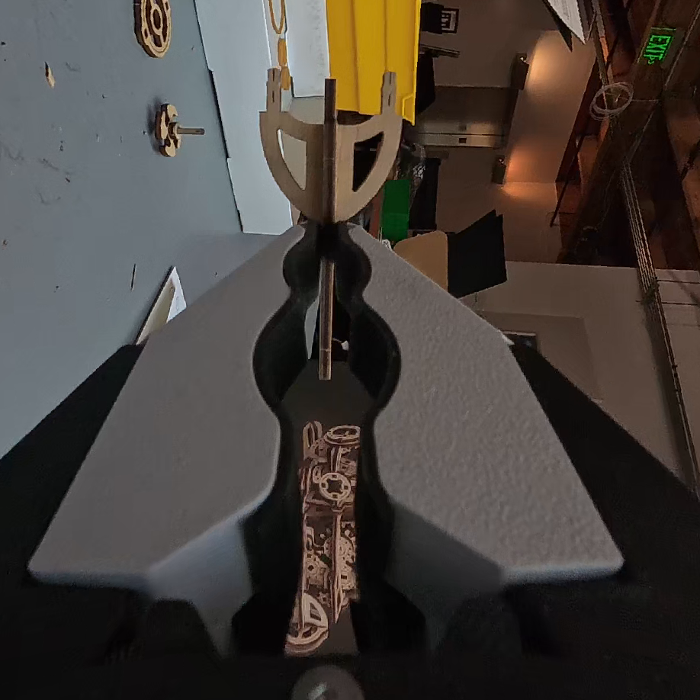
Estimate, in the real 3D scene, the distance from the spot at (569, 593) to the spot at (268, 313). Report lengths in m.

0.059 metres

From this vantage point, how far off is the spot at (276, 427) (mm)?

82 millimetres

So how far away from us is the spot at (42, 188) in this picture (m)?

0.176 metres

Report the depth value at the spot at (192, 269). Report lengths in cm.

30.4 centimetres

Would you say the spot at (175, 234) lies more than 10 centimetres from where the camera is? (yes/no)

yes

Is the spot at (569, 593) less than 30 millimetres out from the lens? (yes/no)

no

